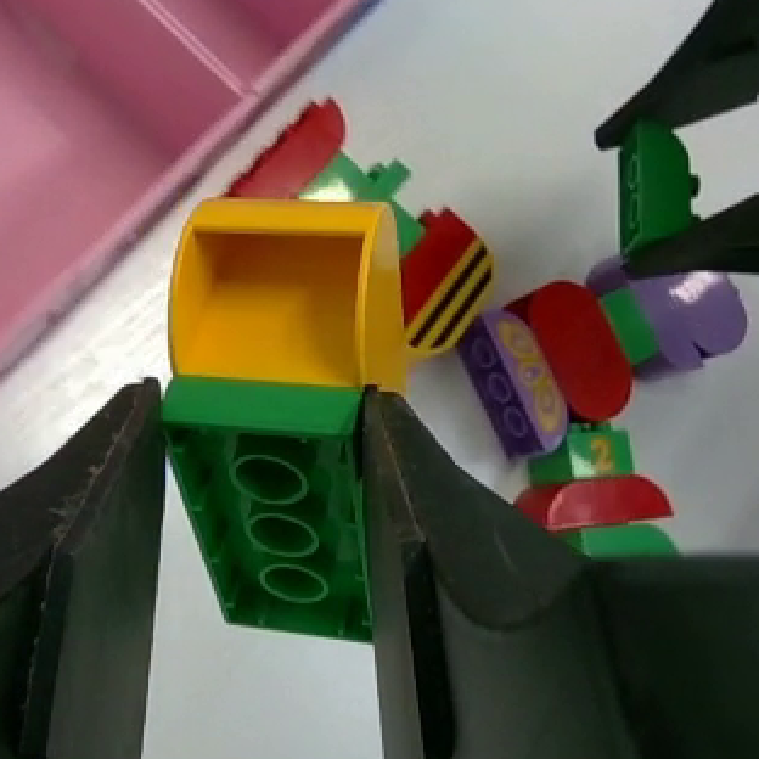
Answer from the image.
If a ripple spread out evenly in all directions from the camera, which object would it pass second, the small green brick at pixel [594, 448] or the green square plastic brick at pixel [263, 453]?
The small green brick.
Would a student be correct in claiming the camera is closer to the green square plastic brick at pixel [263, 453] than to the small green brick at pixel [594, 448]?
Yes.
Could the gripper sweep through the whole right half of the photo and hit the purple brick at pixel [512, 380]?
Yes.
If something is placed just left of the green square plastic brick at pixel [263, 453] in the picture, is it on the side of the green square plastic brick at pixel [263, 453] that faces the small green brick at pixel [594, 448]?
No.
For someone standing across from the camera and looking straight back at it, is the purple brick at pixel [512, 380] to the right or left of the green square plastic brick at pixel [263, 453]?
Left.
